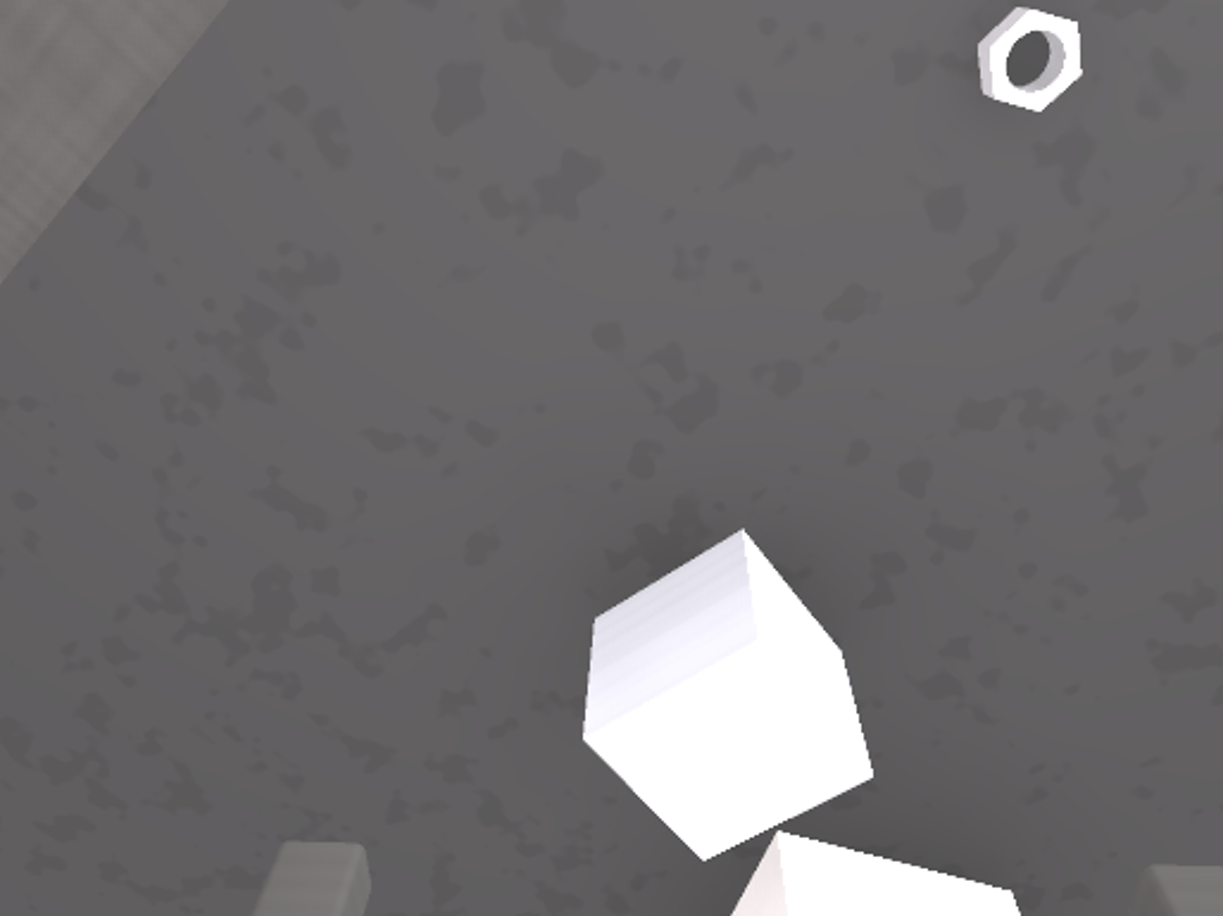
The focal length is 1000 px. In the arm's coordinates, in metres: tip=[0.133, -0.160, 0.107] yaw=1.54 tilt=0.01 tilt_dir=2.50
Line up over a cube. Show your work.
Cube: at (722, 700)
Going straight down, the gripper lands at: (731, 723)
Gap right in the picture ≈ -0.001 m
Gap up in the picture ≈ 0.004 m
Picture right, in the arm's axes = (cos(yaw), sin(yaw)) = (cos(1.54), sin(1.54)) = (0.031, 1.000)
Picture up, in the arm's axes = (-sin(yaw), cos(yaw)) = (-1.000, 0.031)
Move = gap right × picture right + gap up × picture up = -0.001 × (0.031, 1.000) + 0.004 × (-1.000, 0.031) = (-0.004, -0.001) m
Goal = tip + move = (0.133, -0.160) + (-0.004, -0.001) = (0.129, -0.161) m
Distance to move = √((-0.004)² + (-0.001)²) = 0.004 m
Lined up already (within 0.02 m)? 0.004 < 0.02, so yes
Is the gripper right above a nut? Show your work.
Nut: at (1055, 70)
Going straight down, the gripper lands at: (731, 723)
Gap right in the picture ≈ 0.036 m
Gap up in the picture ≈ 0.076 m
Picture right, in the arm's axes = (cos(yaw), sin(yaw)) = (cos(1.54), sin(1.54)) = (0.031, 1.000)
Picture up, in the arm's axes = (-sin(yaw), cos(yaw)) = (-1.000, 0.031)
Move = gap right × picture right + gap up × picture up = 0.036 × (0.031, 1.000) + 0.076 × (-1.000, 0.031) = (-0.075, 0.038) m
Goal = tip + move = (0.133, -0.160) + (-0.075, 0.038) = (0.058, -0.122) m
Distance to move = √((-0.075)² + 0.038²) = 0.084 m
Lined up (within 0.02 m)? 0.084 ≥ 0.02, so no
